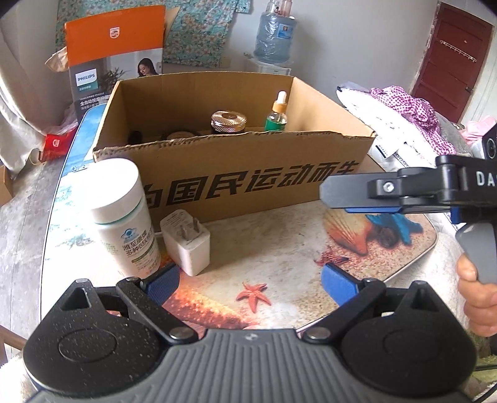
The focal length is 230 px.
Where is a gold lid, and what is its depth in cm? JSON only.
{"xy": [228, 121], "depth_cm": 34.9}
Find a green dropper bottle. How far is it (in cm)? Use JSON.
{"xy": [276, 115], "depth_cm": 35.1}
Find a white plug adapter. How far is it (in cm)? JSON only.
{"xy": [186, 242], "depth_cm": 18.7}
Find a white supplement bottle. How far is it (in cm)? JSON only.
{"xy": [123, 217], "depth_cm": 14.1}
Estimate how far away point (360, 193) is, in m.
0.131
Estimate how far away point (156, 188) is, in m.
0.197
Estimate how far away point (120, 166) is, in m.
0.148
